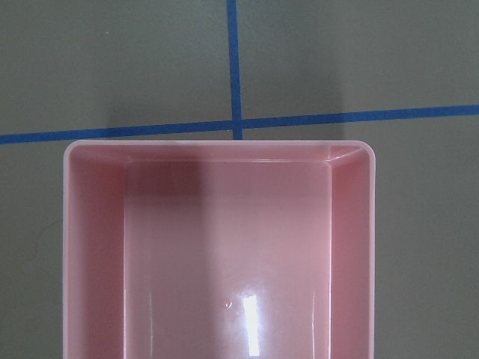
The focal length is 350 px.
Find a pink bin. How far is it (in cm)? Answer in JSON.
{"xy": [210, 250], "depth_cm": 36.8}
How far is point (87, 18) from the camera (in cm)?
37.8
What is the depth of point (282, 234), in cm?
36.4
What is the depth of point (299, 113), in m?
0.366
